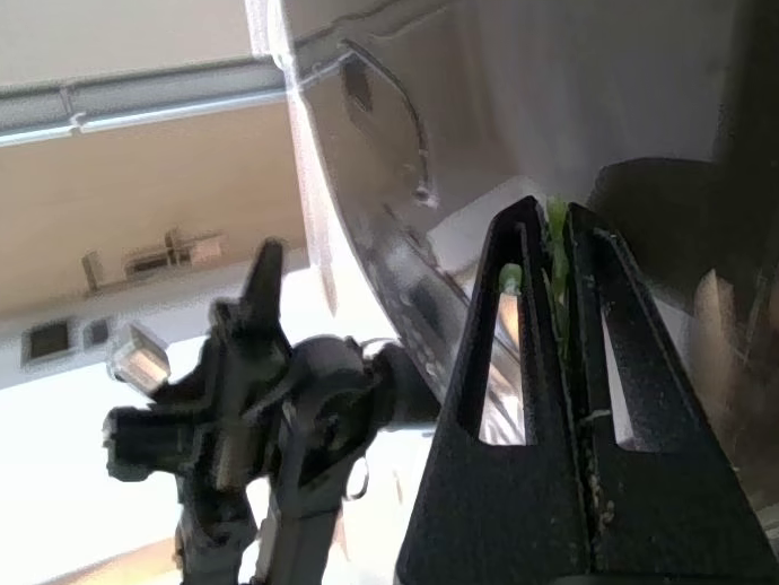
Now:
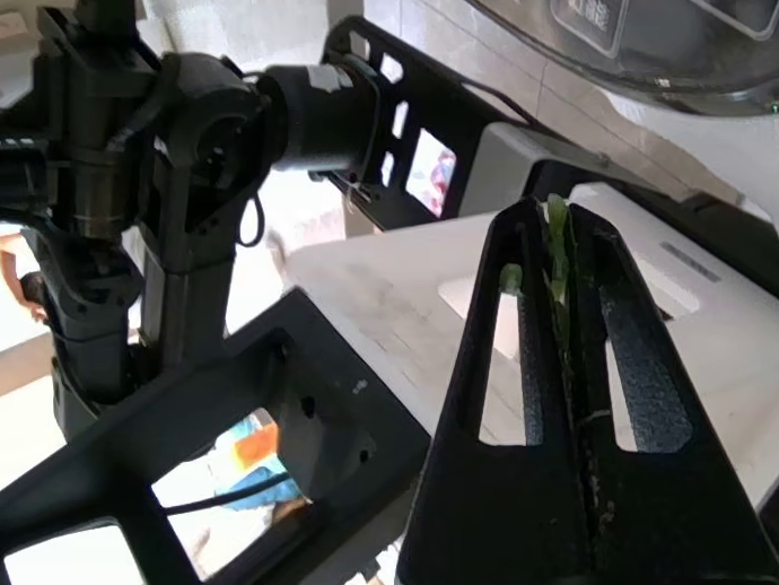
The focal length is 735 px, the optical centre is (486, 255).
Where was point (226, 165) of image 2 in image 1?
[339, 430]
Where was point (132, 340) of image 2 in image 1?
[243, 580]
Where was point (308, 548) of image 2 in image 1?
out of view
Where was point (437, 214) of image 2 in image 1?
hidden
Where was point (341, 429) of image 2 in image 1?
out of view
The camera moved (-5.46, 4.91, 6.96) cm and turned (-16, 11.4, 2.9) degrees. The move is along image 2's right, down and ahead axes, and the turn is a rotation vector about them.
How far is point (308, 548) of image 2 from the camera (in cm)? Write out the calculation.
Match in image 1: out of view, so can't triangulate
Depth by eye ≈ 21.5 cm
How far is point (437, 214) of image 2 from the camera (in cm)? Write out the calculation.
Match in image 1: hidden, so can't triangulate
Depth by eye ≈ 55.9 cm
